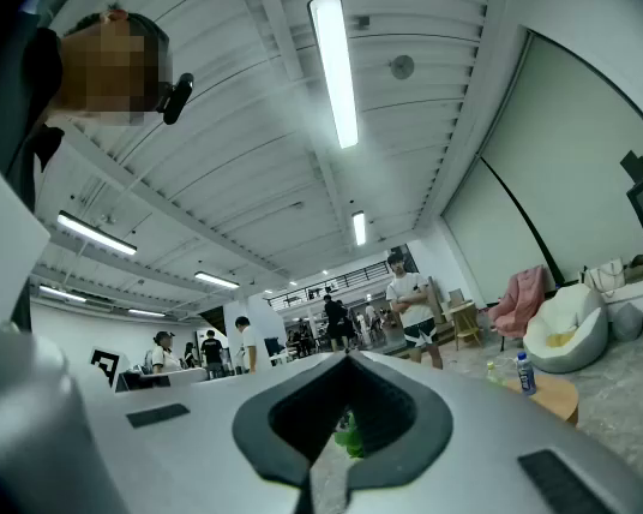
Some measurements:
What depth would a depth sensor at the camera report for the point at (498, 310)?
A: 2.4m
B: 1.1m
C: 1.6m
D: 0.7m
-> C
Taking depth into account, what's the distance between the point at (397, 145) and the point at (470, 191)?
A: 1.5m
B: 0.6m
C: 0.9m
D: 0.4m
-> A
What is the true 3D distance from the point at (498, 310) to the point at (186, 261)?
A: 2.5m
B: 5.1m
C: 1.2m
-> B
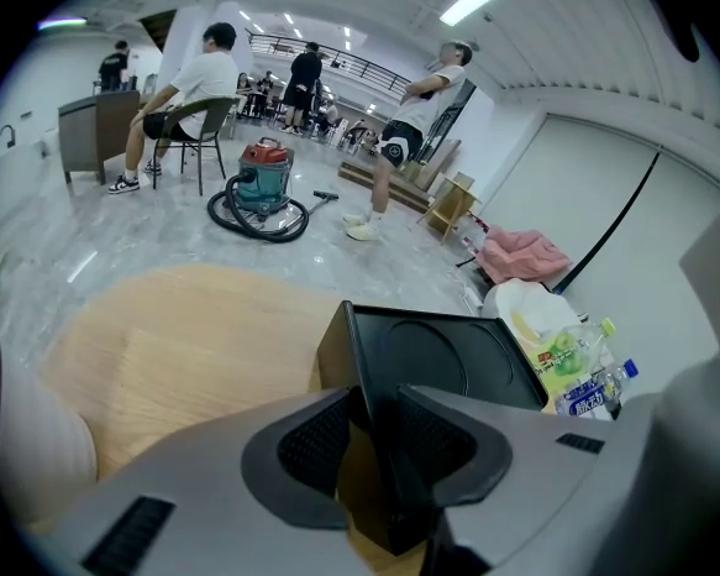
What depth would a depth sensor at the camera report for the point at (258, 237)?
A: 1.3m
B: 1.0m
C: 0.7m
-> B
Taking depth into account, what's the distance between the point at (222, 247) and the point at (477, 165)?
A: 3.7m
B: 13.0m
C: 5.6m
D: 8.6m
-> A
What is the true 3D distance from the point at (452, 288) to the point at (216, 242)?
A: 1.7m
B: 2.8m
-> A
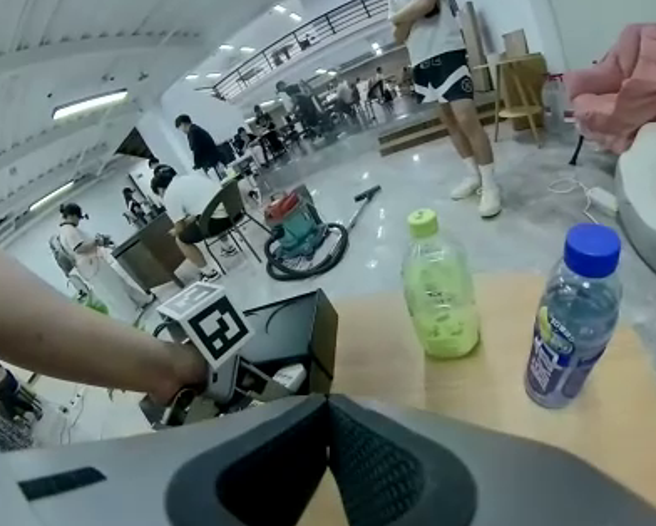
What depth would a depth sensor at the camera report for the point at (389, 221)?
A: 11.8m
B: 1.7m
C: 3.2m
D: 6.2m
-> B
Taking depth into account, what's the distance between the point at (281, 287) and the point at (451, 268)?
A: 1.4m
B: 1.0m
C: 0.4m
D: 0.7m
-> A
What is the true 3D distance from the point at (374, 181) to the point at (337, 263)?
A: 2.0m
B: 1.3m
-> B
